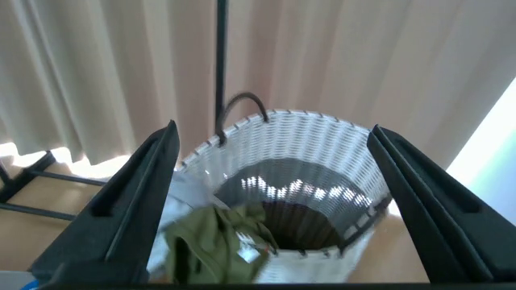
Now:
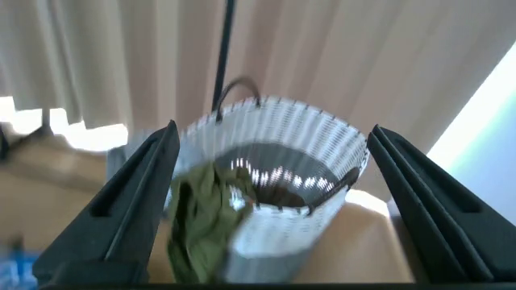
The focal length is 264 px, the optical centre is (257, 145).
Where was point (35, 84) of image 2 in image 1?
[33, 125]
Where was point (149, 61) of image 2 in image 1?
[145, 87]
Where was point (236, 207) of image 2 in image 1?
[248, 258]
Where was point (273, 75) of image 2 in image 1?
[279, 84]
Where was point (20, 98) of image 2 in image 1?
[23, 142]
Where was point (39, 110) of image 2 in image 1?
[42, 151]
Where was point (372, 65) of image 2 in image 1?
[386, 59]
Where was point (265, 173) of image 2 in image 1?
[283, 192]
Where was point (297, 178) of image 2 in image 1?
[318, 194]
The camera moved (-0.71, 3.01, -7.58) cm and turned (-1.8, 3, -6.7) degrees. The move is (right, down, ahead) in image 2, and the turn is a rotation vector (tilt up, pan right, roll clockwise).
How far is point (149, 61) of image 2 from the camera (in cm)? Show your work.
Same point in image 1: (145, 87)
Lens distortion: small
Without the rotation = (145, 87) rotated by (1.8, -3, 6.7) degrees = (136, 63)
Disparity in x = 136 - 149 = -13 px
Pixels from centre = 136 - 257 = -121 px
Depth = (focal length · move right - pixels from centre · move ahead) / disparity = (264 · (-0.71) - (-121) · (-7.58)) / (-13) = (-187.44 - 917.18) / (-13) = -1104.62 / (-13) = 85.0 cm
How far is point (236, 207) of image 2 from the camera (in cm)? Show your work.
Same point in image 1: (248, 258)
Lens distortion: small
Without the rotation = (248, 258) rotated by (1.8, -3, 6.7) degrees = (222, 246)
Disparity in y = 246 - 207 = 39 px
Pixels from centre = 246 - 145 = 101 px
Depth = (focal length · move down - pixels from centre · move ahead) / disparity = (264 · 3.01 - 101 · (-7.58)) / 39 = (794.64 - (-765.58)) / 39 = 1560.22 / 39 = 40.0 cm
